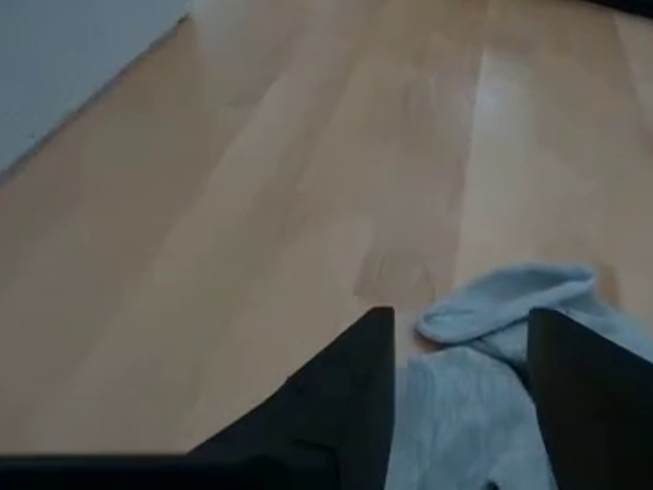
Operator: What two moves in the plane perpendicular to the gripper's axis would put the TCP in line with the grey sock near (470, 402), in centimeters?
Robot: 1.0 centimeters to the right, 6.9 centimeters down.
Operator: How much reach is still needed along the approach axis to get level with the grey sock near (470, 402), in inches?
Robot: 3.0 inches.
